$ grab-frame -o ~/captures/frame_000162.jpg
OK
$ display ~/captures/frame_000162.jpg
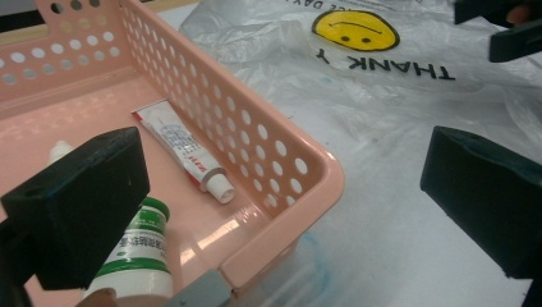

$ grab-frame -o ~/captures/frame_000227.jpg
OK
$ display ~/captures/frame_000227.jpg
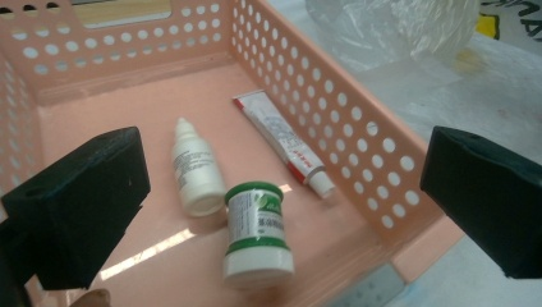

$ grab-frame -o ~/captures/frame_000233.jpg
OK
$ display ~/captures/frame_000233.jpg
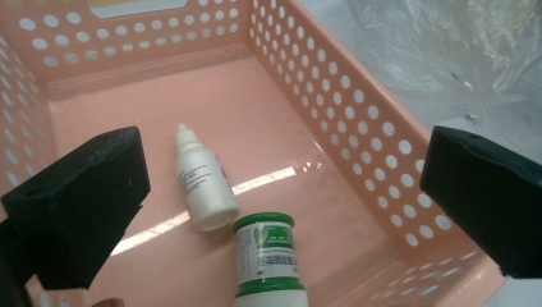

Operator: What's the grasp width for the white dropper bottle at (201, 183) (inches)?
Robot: 1 in
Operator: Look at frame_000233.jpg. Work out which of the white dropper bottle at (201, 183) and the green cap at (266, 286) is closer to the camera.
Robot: The green cap
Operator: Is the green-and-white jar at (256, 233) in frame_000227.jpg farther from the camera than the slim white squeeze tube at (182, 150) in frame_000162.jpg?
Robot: No
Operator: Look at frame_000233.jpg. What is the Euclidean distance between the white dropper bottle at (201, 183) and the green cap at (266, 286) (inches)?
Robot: 3 in
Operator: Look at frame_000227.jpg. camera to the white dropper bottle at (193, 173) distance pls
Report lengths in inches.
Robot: 7 in
